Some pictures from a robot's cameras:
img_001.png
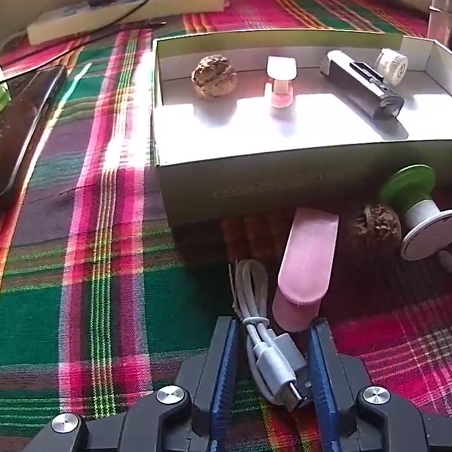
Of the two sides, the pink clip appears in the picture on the right.
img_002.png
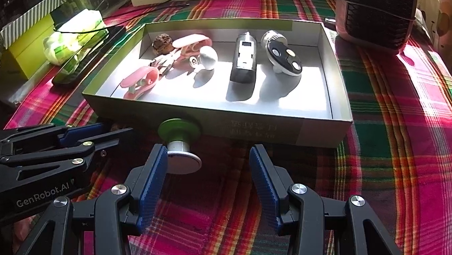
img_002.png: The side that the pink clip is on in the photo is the left.
